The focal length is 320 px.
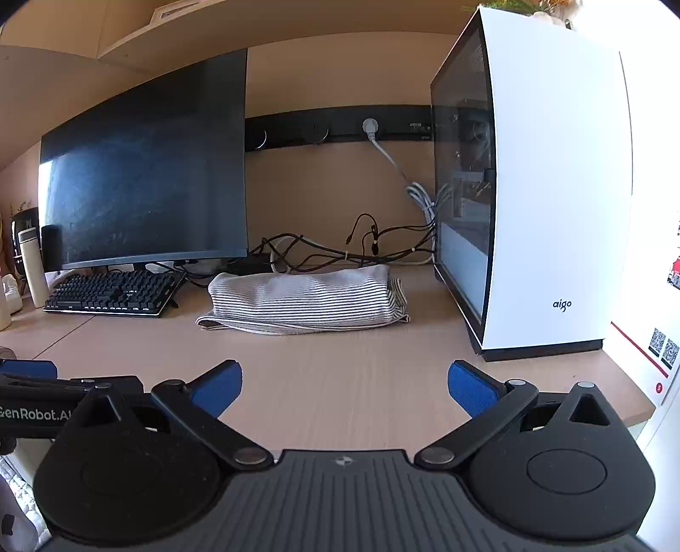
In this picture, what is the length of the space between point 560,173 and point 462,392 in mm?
290

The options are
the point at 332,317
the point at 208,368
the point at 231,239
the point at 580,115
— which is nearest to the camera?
the point at 580,115

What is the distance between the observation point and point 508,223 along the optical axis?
0.295m

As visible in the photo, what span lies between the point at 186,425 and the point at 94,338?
1.845 feet

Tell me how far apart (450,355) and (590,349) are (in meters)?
0.212

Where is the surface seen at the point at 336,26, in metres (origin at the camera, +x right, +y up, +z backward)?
(-0.021, 0.607, -0.540)

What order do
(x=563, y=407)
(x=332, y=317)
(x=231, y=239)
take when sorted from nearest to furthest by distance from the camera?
1. (x=563, y=407)
2. (x=332, y=317)
3. (x=231, y=239)

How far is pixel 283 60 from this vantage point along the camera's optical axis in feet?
1.986

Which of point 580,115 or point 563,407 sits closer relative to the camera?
point 563,407

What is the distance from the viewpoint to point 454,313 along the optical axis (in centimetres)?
48.5

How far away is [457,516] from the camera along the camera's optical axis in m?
0.040

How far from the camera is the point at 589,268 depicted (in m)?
0.299

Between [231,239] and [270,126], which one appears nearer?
[231,239]

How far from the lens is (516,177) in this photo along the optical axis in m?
0.277

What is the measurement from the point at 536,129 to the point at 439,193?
333 mm

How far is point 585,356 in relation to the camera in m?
0.331

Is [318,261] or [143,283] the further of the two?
[318,261]

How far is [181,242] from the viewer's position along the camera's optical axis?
56.6 cm

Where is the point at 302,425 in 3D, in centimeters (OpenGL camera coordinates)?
(-4.1, -12.7, -28.0)

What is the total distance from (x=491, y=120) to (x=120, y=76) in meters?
0.857

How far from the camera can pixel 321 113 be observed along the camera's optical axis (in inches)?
24.98

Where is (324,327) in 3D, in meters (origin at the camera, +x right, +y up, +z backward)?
(-0.030, -0.050, -0.442)

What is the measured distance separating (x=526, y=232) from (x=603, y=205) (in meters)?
0.118
